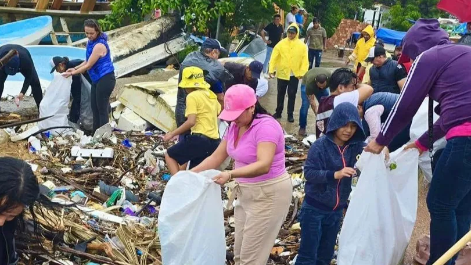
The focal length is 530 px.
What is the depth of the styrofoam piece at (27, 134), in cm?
663.7
